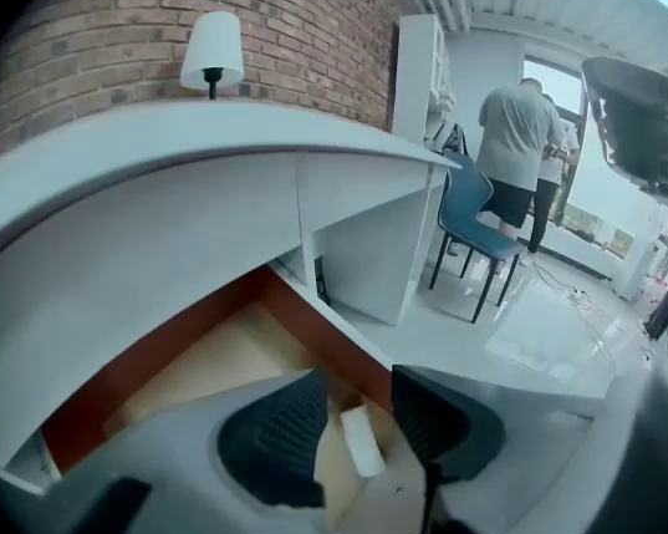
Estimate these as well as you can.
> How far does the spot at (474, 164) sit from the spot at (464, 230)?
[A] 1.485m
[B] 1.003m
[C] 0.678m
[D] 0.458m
D
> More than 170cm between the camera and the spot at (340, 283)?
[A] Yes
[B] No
B
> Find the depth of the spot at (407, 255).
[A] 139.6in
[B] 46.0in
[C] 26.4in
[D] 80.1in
C
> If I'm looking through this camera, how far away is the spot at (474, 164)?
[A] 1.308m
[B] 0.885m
B
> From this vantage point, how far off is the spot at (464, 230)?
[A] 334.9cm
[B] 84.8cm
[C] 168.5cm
B
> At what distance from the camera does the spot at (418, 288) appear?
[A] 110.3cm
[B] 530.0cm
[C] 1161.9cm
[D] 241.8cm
A
